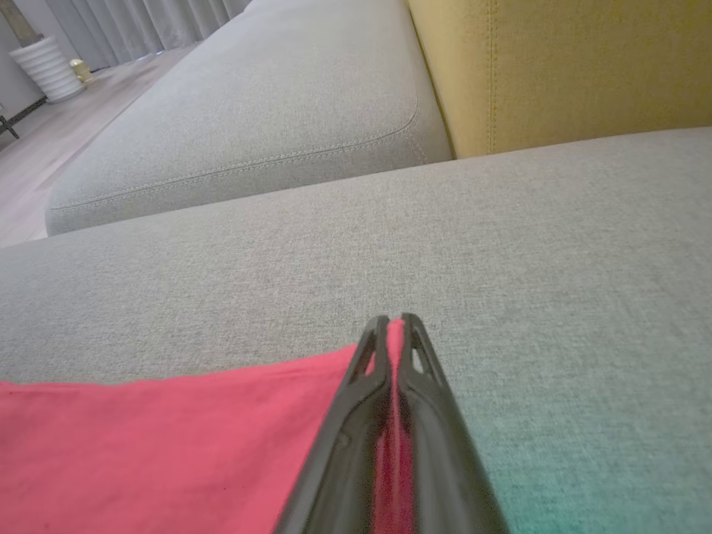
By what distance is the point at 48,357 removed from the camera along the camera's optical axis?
0.686 feet

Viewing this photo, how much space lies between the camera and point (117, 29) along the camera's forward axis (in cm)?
337.3

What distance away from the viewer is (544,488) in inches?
4.23

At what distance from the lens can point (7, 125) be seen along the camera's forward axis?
2.385 m

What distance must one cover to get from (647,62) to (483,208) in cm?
23.8

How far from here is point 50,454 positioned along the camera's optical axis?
0.139 metres

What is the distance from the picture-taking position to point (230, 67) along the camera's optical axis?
2.116ft

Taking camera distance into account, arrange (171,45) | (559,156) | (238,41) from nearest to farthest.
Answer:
1. (559,156)
2. (238,41)
3. (171,45)

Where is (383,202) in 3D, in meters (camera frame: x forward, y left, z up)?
(0.256, -0.019, 0.043)

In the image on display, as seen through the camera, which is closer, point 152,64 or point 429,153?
point 429,153

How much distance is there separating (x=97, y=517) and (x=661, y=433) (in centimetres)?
18.6

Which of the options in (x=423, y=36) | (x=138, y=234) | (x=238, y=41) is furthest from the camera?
(x=238, y=41)

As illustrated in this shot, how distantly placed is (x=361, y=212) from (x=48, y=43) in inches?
144.54

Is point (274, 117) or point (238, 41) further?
point (238, 41)

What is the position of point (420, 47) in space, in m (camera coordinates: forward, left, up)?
(0.726, -0.123, 0.414)

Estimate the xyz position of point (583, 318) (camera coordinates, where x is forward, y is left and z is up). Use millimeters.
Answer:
(148, -96, -21)

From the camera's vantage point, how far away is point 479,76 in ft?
1.192

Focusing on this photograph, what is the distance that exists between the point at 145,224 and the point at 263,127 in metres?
0.218

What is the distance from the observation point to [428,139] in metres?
0.457

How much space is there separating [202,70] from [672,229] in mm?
736

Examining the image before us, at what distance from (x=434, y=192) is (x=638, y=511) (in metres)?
0.202

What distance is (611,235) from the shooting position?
181mm

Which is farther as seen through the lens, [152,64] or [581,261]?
[152,64]
